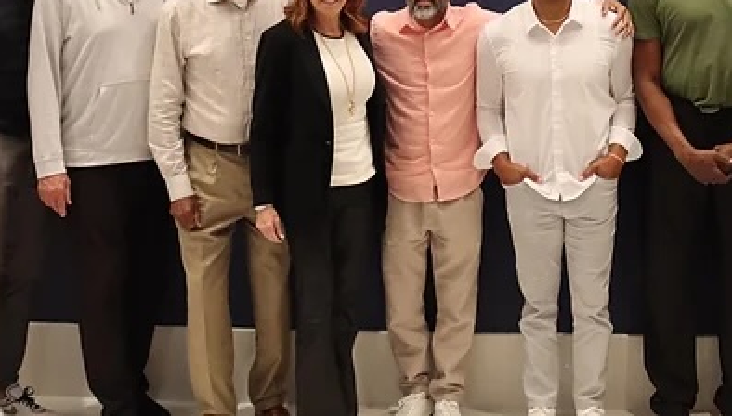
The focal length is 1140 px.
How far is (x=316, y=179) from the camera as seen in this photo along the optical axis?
373 centimetres

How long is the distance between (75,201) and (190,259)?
43cm

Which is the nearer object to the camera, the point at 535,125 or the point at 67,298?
the point at 535,125

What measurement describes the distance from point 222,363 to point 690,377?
1.65 meters

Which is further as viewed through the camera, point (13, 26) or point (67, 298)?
point (67, 298)

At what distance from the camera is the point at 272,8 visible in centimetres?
383

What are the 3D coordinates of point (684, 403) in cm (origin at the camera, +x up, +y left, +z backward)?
(-70, -114, -403)

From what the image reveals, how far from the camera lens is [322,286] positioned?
384 cm

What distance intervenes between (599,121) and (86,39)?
1.72 m

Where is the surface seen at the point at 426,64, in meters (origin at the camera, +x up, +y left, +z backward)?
(0.49, -0.21, -3.83)

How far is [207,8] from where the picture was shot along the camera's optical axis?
3.77m

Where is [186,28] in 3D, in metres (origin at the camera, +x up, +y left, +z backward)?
(0.59, 0.59, -3.78)

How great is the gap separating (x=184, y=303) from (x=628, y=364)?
5.68ft

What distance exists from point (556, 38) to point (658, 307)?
1024mm

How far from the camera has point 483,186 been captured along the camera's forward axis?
425cm

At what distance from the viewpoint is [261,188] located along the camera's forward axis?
12.3 feet

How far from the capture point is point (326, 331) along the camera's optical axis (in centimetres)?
388

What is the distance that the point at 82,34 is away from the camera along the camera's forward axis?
150 inches

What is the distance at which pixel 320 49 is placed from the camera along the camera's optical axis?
3693mm

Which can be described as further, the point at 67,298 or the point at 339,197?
the point at 67,298

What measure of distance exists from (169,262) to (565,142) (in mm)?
1617
